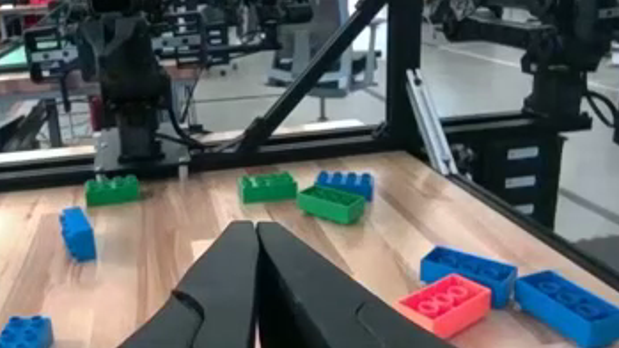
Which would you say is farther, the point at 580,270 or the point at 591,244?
the point at 591,244

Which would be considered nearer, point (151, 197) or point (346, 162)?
point (151, 197)

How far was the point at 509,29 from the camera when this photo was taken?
83.3 centimetres

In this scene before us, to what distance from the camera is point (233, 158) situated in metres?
0.756

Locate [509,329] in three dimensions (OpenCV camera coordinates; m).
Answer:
(0.135, 0.107, 0.429)

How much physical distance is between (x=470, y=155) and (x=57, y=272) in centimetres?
58.7

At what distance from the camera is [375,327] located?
7.0 centimetres

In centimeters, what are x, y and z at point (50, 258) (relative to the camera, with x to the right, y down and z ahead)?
(-24.6, 8.1, 51.8)

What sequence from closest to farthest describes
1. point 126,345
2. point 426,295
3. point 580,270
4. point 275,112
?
point 126,345 < point 426,295 < point 580,270 < point 275,112

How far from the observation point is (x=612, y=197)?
3.007m

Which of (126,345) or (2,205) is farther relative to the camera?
(2,205)

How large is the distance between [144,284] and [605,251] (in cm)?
39.8

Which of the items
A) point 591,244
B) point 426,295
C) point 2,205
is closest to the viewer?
point 426,295

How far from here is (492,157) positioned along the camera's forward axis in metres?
0.849

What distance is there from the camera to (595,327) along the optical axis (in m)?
0.406

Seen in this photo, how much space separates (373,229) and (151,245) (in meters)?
0.216

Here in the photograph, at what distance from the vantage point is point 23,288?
46.9 centimetres

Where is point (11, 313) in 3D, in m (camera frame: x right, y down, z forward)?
(-0.240, 0.113, 0.434)

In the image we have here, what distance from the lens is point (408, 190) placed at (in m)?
0.674

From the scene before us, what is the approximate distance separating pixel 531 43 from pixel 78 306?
2.224ft

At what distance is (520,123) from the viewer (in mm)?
854

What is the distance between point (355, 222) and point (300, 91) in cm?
23.1

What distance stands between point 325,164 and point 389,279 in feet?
0.971
